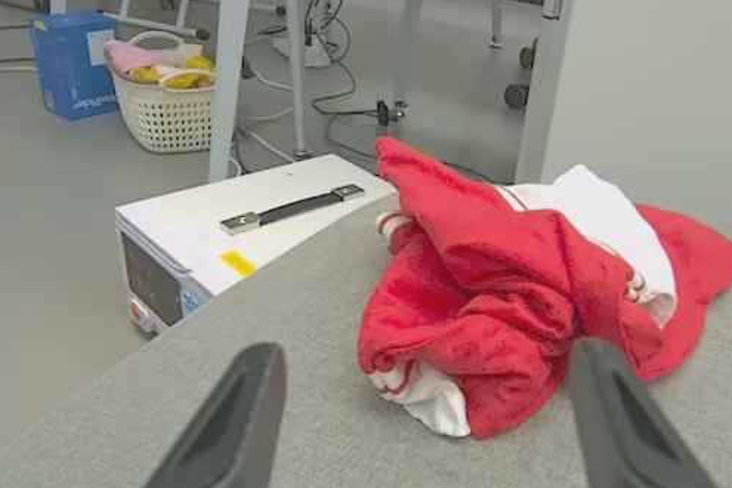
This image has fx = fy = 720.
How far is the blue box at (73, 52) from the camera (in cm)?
137.3
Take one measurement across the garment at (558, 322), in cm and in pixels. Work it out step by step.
Physical span ≈ 14.4 cm
Endpoints: (382, 277), (686, 356)
Apparent span = √((686 - 382)² + (356 - 277)²) = 314 px
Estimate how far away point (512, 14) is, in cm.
261.3
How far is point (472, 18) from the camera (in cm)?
255.4
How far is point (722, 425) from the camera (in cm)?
30.1
